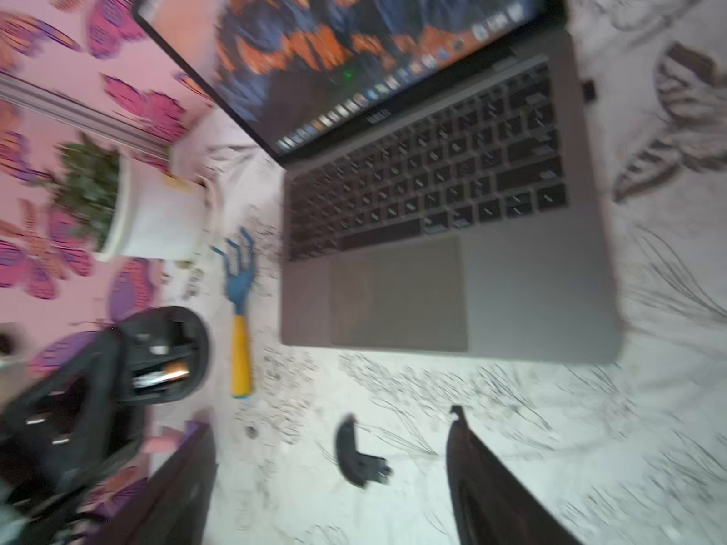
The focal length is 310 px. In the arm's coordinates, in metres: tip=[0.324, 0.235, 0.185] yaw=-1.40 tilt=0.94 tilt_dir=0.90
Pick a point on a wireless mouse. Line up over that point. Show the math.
Wireless mouse: at (164, 353)
Going straight down, the gripper lands at: (493, 377)
Gap right in the image ≈ -0.152 m
Gap up in the image ≈ 0.016 m
Image right, in the arm's axes = (cos(yaw), sin(yaw)) = (cos(-1.40), sin(-1.40)) = (0.170, -0.985)
Image up, in the arm's axes = (-sin(yaw), cos(yaw)) = (0.985, 0.170)
Move = gap right · image right + gap up · image up = -0.152 · (0.170, -0.985) + 0.016 · (0.985, 0.170) = (-0.010, 0.152) m
Goal = tip + move = (0.324, 0.235) + (-0.010, 0.152) = (0.314, 0.387) m
Length of the move = √((-0.010)² + 0.152²) = 0.152 m
Lined up to begin with (within 0.02 m)? 0.152 ≥ 0.02, so no
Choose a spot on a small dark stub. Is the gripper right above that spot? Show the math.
Small dark stub: at (589, 90)
Going straight down, the gripper lands at: (493, 377)
Gap right in the image ≈ 0.075 m
Gap up in the image ≈ 0.177 m
Image right, in the arm's axes = (cos(yaw), sin(yaw)) = (cos(-1.40), sin(-1.40)) = (0.170, -0.985)
Image up, in the arm's axes = (-sin(yaw), cos(yaw)) = (0.985, 0.170)
Move = gap right · image right + gap up · image up = 0.075 · (0.170, -0.985) + 0.177 · (0.985, 0.170) = (0.187, -0.044) m
Goal = tip + move = (0.324, 0.235) + (0.187, -0.044) = (0.511, 0.191) m
Length of the move = √(0.187² + (-0.044)²) = 0.192 m
Lined up (within 0.02 m)? 0.192 ≥ 0.02, so no
